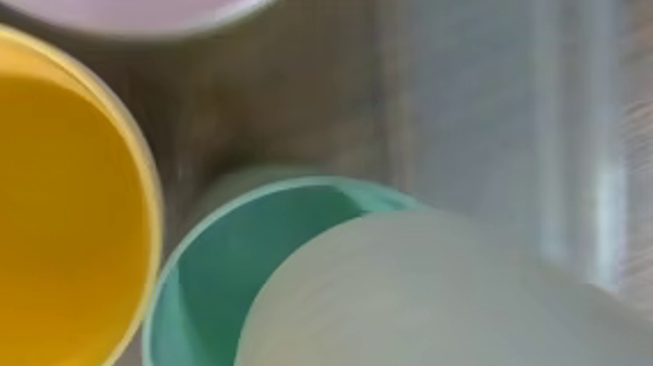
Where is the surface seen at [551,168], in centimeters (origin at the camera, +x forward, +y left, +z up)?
(25.7, -7.2, 0.4)

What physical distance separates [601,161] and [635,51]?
0.117ft

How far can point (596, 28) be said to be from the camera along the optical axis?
25.4cm

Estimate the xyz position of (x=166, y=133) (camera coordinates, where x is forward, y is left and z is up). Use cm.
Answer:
(23.4, 5.1, 1.5)

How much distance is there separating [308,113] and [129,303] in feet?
0.367

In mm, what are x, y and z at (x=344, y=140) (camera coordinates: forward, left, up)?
(245, -5, 13)

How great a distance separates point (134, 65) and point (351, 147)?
0.074 metres

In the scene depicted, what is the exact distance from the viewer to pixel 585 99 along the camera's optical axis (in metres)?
0.256

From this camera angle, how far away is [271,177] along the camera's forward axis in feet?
0.785

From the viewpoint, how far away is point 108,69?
229 mm

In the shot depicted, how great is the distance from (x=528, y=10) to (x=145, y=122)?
4.91 inches

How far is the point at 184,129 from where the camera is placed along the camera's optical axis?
235 millimetres

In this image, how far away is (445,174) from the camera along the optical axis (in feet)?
0.825

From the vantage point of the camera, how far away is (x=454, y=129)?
250 millimetres

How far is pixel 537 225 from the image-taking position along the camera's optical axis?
25.9 cm

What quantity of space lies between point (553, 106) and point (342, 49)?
71 mm

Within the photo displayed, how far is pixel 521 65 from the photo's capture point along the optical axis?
0.824ft
